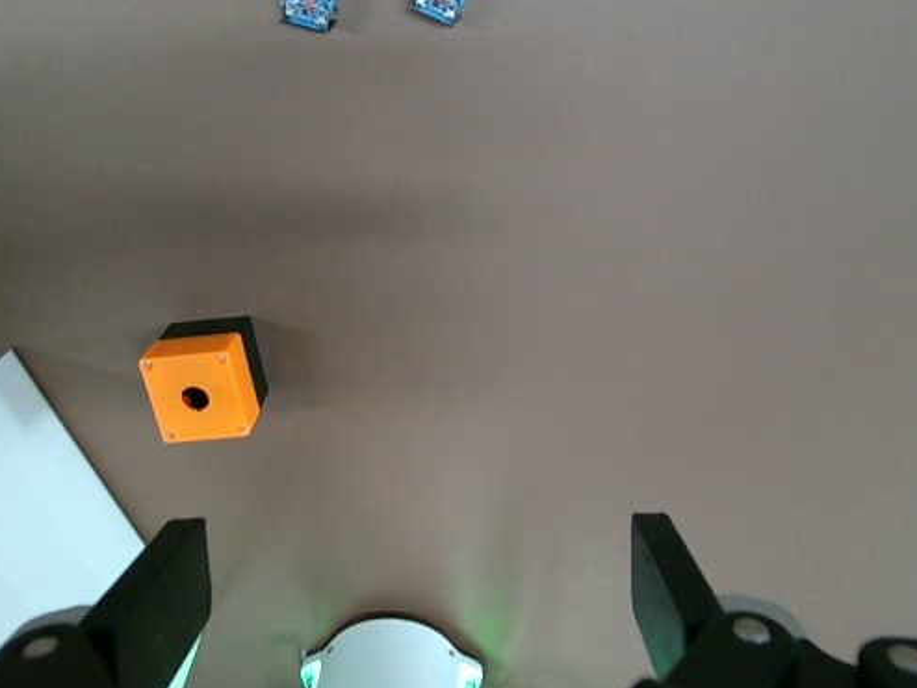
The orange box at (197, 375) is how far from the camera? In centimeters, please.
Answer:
It's about 55.7cm away.
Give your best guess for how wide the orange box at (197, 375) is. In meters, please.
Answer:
I'd put it at 0.082m.
